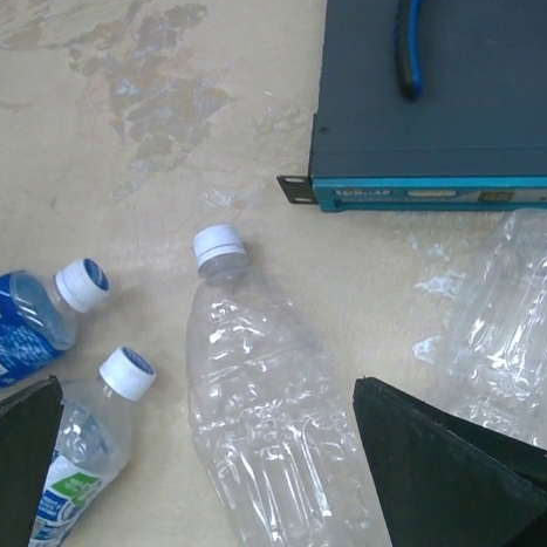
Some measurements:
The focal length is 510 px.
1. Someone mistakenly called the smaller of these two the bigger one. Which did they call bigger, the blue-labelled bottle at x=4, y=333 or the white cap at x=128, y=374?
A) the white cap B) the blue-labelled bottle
A
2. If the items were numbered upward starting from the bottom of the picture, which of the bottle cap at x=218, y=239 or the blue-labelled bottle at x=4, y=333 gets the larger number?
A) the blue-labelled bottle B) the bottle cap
B
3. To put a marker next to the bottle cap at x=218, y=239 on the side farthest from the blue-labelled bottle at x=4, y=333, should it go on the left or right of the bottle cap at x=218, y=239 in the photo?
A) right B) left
A
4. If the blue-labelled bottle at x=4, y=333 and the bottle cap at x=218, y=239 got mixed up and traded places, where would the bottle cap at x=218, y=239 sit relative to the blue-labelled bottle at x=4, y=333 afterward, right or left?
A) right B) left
B
